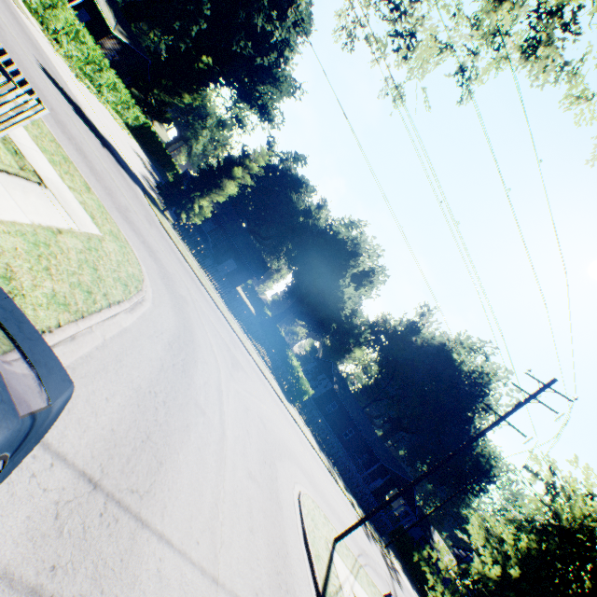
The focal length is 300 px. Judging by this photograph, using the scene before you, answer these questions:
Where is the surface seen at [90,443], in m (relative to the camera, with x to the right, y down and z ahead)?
(-2.77, 1.92, 3.96)

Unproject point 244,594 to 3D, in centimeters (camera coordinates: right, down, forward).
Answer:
(-91, 504, 508)

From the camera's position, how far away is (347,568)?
38.0 ft

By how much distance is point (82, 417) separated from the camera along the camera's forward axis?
4.10 meters

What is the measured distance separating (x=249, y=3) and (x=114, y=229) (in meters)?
43.4

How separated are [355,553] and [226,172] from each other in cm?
2486

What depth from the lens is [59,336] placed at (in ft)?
14.5

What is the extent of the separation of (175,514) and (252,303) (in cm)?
6250

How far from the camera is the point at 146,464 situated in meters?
4.73

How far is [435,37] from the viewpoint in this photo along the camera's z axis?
13766 mm

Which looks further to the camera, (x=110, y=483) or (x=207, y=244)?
(x=207, y=244)

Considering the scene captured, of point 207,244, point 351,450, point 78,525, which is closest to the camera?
point 78,525

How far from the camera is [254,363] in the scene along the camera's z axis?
806 inches

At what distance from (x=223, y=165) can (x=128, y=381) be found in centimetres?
2009

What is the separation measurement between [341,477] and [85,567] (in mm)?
29145

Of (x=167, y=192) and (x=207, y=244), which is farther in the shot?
(x=207, y=244)

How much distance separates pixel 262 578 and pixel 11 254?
23.9 feet

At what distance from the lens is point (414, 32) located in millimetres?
8953

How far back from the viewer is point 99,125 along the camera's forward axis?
18234 millimetres

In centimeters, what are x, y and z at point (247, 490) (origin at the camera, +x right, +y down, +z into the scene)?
(-130, 488, 761)

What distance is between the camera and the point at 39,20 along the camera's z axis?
2042cm

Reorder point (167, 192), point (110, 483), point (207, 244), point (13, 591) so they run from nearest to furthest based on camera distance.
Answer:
point (13, 591), point (110, 483), point (167, 192), point (207, 244)

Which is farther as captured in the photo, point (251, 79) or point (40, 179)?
point (251, 79)
